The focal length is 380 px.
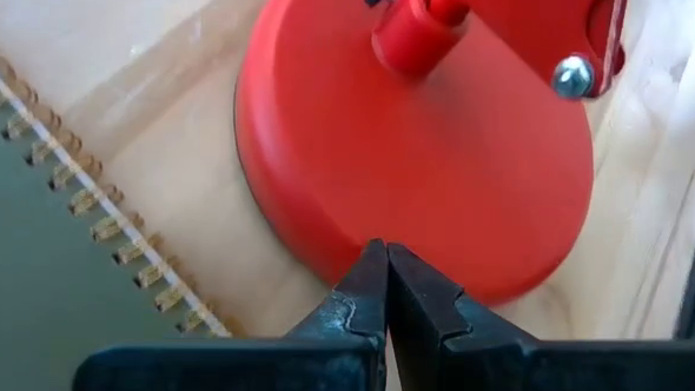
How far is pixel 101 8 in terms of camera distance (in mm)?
133

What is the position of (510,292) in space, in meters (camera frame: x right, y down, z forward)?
(0.062, 0.037, 0.143)

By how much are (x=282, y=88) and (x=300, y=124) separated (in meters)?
0.01

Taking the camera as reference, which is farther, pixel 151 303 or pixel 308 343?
pixel 151 303

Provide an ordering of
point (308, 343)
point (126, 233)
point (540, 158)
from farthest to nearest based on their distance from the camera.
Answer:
point (540, 158)
point (126, 233)
point (308, 343)

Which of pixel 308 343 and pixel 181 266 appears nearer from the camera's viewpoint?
pixel 308 343

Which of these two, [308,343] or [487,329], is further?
[487,329]

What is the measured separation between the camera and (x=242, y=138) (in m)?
0.13

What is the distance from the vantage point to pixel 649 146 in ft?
0.74

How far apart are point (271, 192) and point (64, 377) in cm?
8.0

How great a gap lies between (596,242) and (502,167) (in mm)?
91

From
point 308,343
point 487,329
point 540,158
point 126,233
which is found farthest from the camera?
point 540,158

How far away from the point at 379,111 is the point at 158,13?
89 mm

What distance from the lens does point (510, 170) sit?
0.508 ft

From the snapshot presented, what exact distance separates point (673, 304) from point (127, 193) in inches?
10.84

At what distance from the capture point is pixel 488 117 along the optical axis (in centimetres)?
15.7

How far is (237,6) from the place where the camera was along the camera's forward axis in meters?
0.15

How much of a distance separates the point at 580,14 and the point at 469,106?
0.183 feet

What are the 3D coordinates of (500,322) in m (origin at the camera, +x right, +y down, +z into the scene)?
(0.025, 0.021, 0.062)

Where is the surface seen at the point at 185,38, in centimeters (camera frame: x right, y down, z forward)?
(-6.0, -5.8, 14.2)

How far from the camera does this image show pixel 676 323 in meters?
0.21

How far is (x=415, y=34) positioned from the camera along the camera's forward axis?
0.433 feet

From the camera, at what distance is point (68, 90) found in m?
0.12
